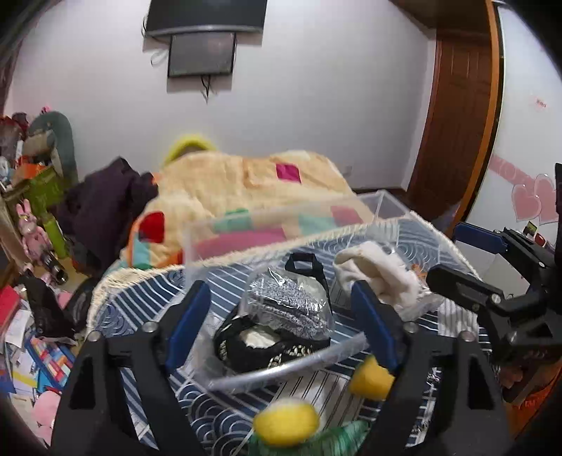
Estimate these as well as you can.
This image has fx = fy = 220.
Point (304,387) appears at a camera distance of 14.8cm.
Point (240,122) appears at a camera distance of 129.5cm.
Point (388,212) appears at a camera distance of 26.7cm.
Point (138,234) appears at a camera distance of 46.0cm.
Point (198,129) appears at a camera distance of 122.5cm.
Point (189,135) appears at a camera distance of 122.7cm.
